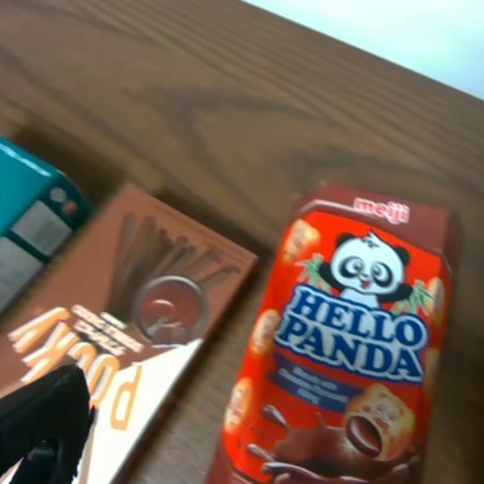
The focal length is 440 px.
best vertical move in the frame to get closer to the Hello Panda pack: down
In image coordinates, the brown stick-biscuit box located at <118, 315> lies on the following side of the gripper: left.
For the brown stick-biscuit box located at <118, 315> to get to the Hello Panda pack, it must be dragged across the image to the right.
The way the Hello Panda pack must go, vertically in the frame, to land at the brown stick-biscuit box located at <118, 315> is up.
